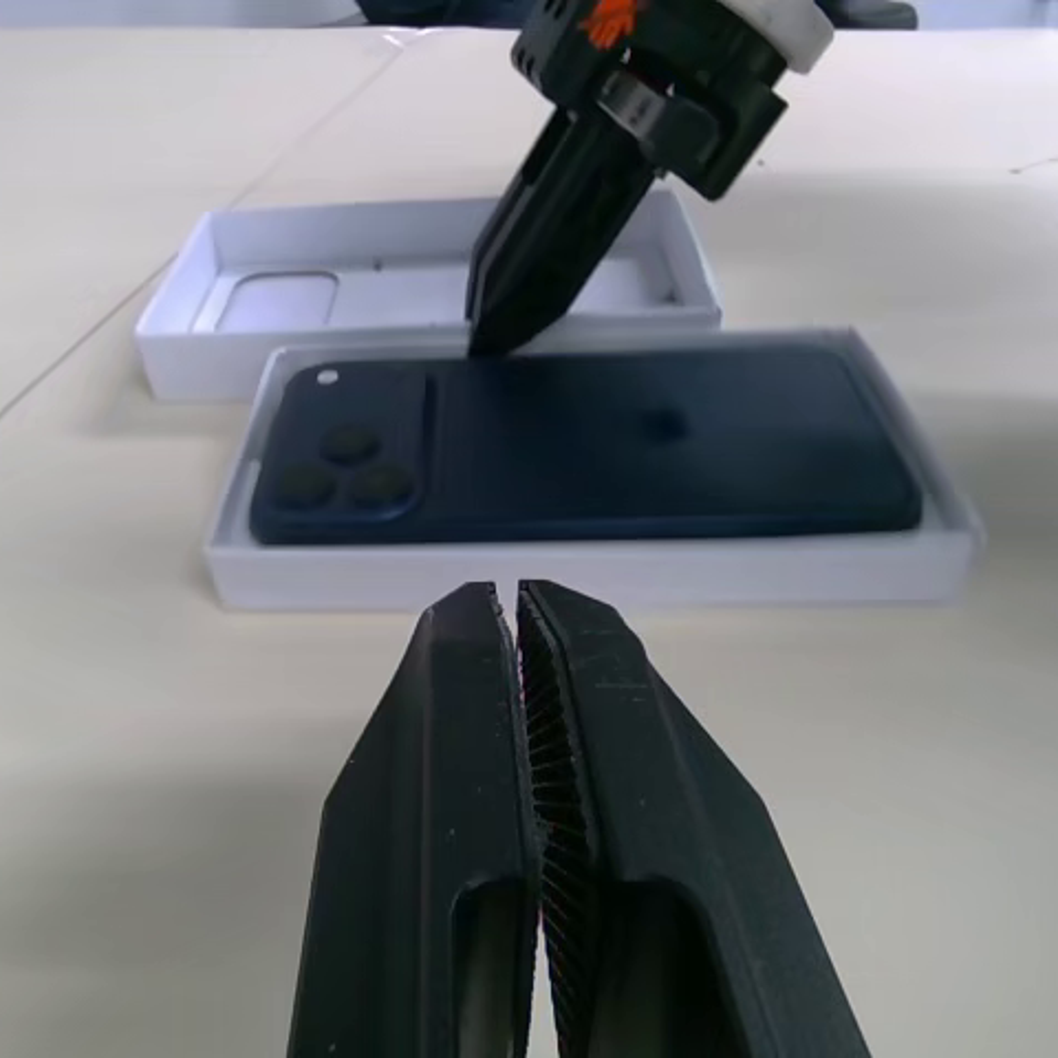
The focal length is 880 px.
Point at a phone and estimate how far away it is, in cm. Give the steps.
Location: (686, 441)
Edges: (263, 461), (886, 437)
Size in the image = sqrt((886 - 263)**2 + (461 - 437)**2) = 623 px
Real size ~ 15.4 cm
Distance = focal length * real size / size in the image = 880 * 15.4 / 623 = 21.8 cm
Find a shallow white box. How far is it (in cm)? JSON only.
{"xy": [373, 274], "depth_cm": 32.8}
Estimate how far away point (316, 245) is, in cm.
34.1
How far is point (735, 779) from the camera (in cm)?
6.7
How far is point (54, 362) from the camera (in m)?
0.30
